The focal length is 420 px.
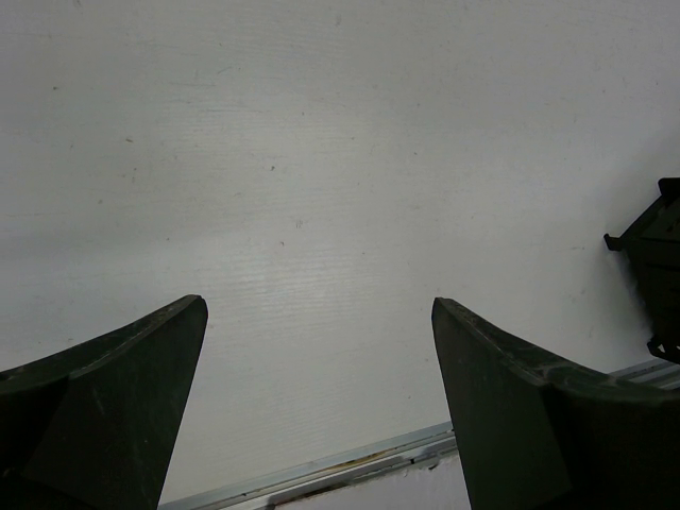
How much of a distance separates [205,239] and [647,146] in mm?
473

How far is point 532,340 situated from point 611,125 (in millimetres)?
235

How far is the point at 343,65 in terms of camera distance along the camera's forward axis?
1.010ft

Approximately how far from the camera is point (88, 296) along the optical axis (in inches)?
10.56

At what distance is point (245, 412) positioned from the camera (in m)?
0.321

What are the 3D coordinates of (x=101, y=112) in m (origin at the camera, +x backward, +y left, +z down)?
(-0.255, 0.142, -0.091)

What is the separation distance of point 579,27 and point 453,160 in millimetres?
188

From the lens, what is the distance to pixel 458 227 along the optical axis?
370 millimetres

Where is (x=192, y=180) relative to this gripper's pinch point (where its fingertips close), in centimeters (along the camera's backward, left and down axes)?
(-13.1, 8.9, -7.0)

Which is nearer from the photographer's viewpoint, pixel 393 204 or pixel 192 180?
pixel 192 180

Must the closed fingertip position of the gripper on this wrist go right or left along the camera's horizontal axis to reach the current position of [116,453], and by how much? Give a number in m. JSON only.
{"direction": "left", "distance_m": 0.041}

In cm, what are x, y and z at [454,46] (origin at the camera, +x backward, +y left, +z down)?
(-34.0, -10.1, -17.5)

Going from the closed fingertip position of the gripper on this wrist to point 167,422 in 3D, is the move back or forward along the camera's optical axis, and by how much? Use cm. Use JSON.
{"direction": "back", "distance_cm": 3.3}

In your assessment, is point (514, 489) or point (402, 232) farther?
point (402, 232)

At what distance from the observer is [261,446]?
331mm

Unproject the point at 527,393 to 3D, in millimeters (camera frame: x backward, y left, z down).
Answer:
(-80, -38, 26)

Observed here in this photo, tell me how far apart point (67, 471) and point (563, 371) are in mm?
94

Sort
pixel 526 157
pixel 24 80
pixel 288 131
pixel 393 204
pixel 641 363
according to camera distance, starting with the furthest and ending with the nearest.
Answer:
pixel 641 363 → pixel 526 157 → pixel 393 204 → pixel 288 131 → pixel 24 80

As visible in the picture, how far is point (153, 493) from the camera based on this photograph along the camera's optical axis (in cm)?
10.9

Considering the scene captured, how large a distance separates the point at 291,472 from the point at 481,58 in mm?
383

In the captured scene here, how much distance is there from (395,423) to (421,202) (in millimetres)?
199

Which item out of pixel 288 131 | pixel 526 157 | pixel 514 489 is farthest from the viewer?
pixel 526 157

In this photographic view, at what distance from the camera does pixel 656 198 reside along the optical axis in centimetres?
46.9

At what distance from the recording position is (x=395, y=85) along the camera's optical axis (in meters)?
0.326

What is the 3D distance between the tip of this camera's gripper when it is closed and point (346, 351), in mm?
207

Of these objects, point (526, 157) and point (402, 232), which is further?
point (526, 157)

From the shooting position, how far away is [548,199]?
40.6cm
